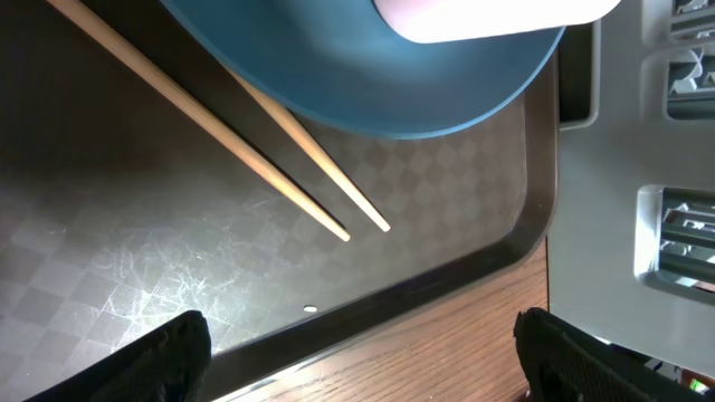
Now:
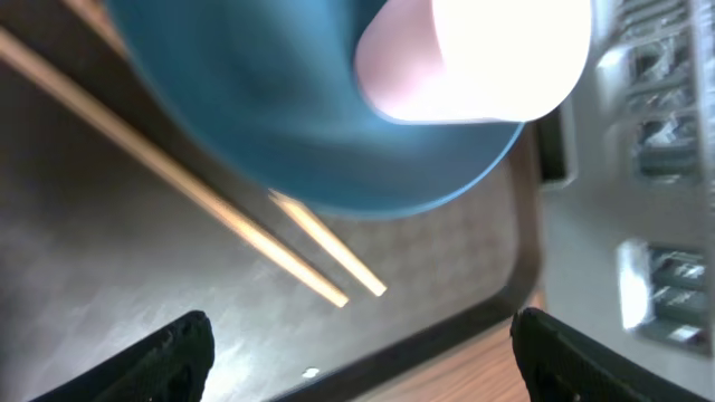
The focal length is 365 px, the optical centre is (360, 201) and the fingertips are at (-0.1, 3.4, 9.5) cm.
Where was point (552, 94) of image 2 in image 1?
out of view
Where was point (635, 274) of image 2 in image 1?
[649, 222]
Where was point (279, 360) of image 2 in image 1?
[278, 295]
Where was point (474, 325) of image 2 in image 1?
[478, 268]
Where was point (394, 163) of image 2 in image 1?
[409, 86]
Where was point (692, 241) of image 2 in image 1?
out of view
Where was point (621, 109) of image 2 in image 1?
[662, 38]
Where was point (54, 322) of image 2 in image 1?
[34, 242]
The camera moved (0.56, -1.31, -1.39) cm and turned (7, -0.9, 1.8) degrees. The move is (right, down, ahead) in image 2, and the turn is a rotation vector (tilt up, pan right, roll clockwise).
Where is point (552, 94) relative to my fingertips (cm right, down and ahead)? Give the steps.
Match in image 1: out of view, so can't triangulate
Estimated depth ≈ 13.7 cm
Right of the camera = (x - centre x) × depth / focal length = (552 - 360) × 13.7 / 365 = 7.2 cm
Down from the camera = (y - centre y) × depth / focal length = (94 - 201) × 13.7 / 365 = -4.0 cm
Offset = (right, down, depth) - fingertips = (7.2, -4.0, 13.7) - (-0.1, 3.4, 9.5) = (7.3, -7.4, 4.2) cm
If I closed now, would that point be between the fingertips? no
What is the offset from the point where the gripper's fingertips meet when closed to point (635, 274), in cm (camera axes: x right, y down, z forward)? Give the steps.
Match in image 1: (649, 222)
Lens distortion: small
With the camera's turn undone = (649, 222) rotated by (-7, 0.9, -1.8) degrees = (664, 258)
Parallax in x = 664 - 635 = 29 px
Pixels from centre = 664 - 360 = 304 px
Depth = (focal length × move right - pixels from centre × move ahead) / parallax = (365 × 0.56 - 304 × (-1.39)) / 29 = (204.4 - (-422.56)) / 29 = 626.96 / 29 = 21.6 cm
Right of the camera ≈ 16.5 cm
Down from the camera ≈ 4.4 cm
Offset = (right, down, depth) - fingertips = (16.5, 4.4, 21.6) - (-0.1, 3.4, 9.5) = (16.6, 1.0, 12.1) cm
If I closed now, would that point be between the fingertips? no
